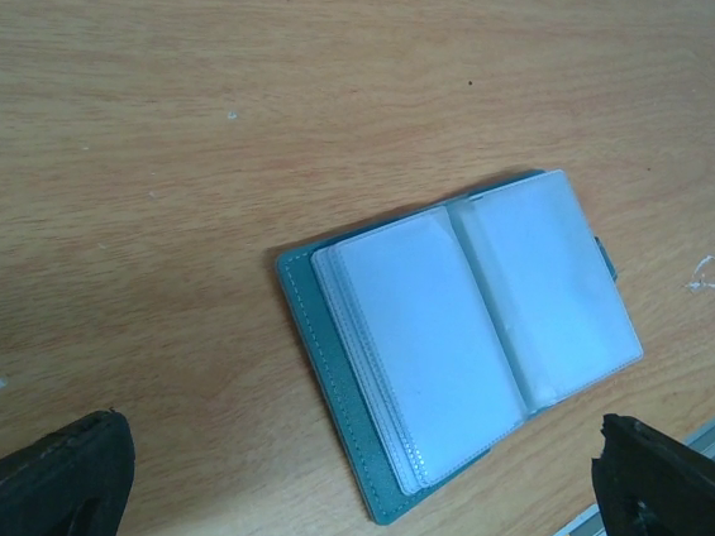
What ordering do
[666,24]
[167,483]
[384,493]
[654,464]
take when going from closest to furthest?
[654,464] < [167,483] < [384,493] < [666,24]

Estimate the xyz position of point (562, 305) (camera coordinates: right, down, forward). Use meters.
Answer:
(0.090, 0.016, 0.216)

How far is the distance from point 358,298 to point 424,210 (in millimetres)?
53

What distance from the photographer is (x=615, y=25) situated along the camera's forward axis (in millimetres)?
325

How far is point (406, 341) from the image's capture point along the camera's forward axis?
185 mm

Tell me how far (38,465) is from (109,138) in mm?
123

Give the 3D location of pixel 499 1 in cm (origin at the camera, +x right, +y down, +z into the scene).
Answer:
(7.9, -14.9, 27.4)

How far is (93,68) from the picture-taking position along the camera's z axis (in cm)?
16.6

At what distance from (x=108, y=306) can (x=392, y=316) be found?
0.096 m

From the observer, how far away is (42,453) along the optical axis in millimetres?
75

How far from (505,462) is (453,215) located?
0.351 feet

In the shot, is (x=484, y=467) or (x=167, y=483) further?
(x=484, y=467)

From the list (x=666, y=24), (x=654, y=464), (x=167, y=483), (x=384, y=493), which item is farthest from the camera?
(x=666, y=24)

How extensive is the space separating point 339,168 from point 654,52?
27.8 cm

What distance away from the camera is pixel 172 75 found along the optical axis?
0.586 feet

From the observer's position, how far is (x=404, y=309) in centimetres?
18.7

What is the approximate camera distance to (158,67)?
0.177m

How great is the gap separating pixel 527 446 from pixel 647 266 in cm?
14.1

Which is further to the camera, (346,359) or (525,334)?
(525,334)

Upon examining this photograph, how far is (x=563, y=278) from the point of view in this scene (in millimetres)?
219

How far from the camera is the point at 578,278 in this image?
0.726ft

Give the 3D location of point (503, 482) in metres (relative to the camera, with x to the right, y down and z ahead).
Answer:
(0.061, 0.090, 0.206)

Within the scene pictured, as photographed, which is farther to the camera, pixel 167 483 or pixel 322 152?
pixel 322 152
